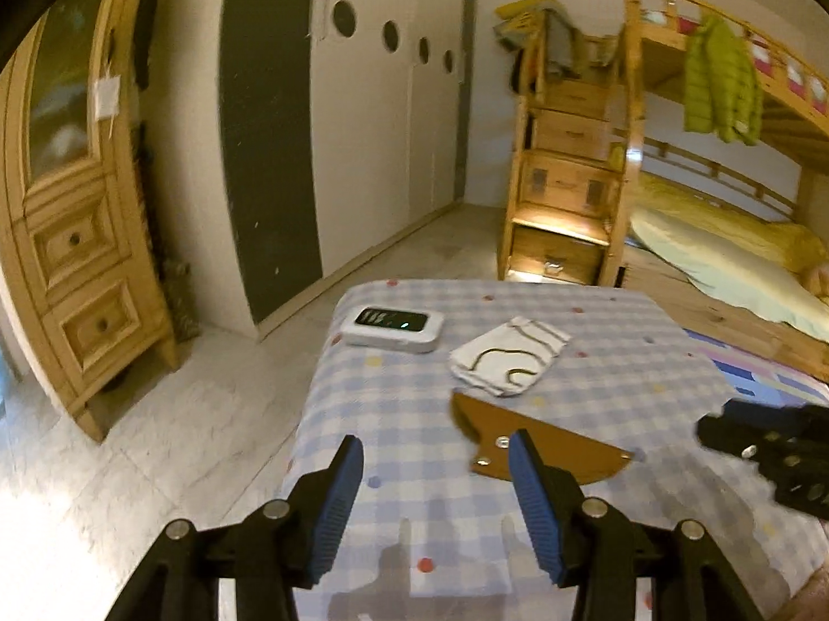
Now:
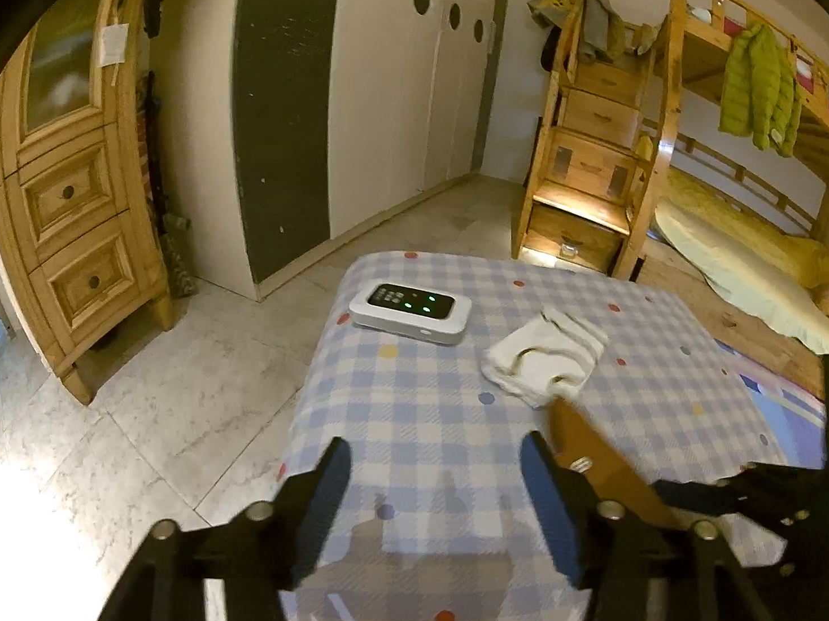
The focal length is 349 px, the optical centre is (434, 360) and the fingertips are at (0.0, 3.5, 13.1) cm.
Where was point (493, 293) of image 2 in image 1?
[464, 308]
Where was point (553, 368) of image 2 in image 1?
[510, 363]
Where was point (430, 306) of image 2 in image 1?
[408, 322]
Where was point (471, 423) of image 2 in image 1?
[444, 411]
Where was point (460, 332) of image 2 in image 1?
[433, 341]
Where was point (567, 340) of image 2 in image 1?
[527, 340]
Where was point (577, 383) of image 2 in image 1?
[534, 373]
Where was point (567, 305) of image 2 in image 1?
[532, 311]
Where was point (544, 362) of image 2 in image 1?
[503, 359]
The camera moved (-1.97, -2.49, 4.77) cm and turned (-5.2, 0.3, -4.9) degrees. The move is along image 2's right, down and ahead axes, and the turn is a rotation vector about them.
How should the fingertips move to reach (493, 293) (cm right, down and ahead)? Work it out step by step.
In image 1: (464, 308)
Lens distortion: small
Corrected for the turn = (464, 308) rotated by (5.2, -0.3, 4.9) degrees = (468, 278)
Parallax in x = 468 - 493 = -25 px
Pixels from centre = 468 - 434 = 34 px
Depth = (focal length * move right - pixels from centre * move ahead) / parallax = (349 * (-1.97) - 34 * 4.77) / (-25) = (-687.53 - 162.18) / (-25) = -849.71 / (-25) = 34.0 cm
Right of the camera ≈ 5.9 cm
Down from the camera ≈ -6.7 cm
From the fingertips = (right, down, depth) - fingertips = (5.9, -6.7, 34.0) - (0.0, 3.5, 13.1) = (5.9, -10.2, 20.9) cm
Between the fingers? no
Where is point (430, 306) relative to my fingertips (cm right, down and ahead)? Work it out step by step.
In image 1: (408, 322)
Lens distortion: too large to triangulate
Estimated depth ≈ 28.1 cm
Right of the camera = (x - centre x) * depth / focal length = (430 - 434) * 28.1 / 349 = -0.3 cm
Down from the camera = (y - centre y) * depth / focal length = (306 - 360) * 28.1 / 349 = -4.3 cm
From the fingertips = (right, down, depth) - fingertips = (-0.3, -4.3, 28.1) - (0.0, 3.5, 13.1) = (-0.3, -7.8, 15.0) cm
Between the fingers? no
